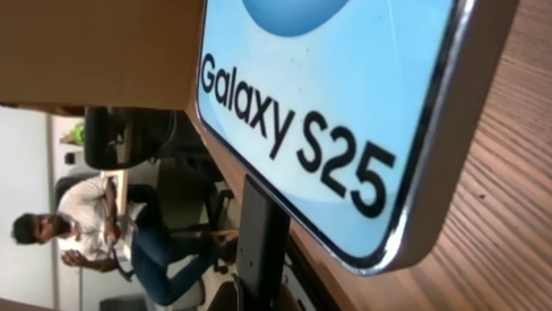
The depth at the point at (x=137, y=86) is 29.2 inches.
The 3D distance between the point at (x=428, y=283) and the point at (x=137, y=86) comes to 23.4 inches.
Depth comparison of the point at (x=107, y=264) and the point at (x=428, y=283): the farther is the point at (x=107, y=264).
For the point at (x=256, y=110) versus the point at (x=107, y=286), the deeper object is the point at (x=107, y=286).
The point at (x=221, y=88) lies at roughly 3.6 inches from the camera.
The depth at the point at (x=485, y=189) is 10.7 inches.
Straight-line distance, the point at (x=221, y=88) to the point at (x=485, y=189): 9.1 inches.
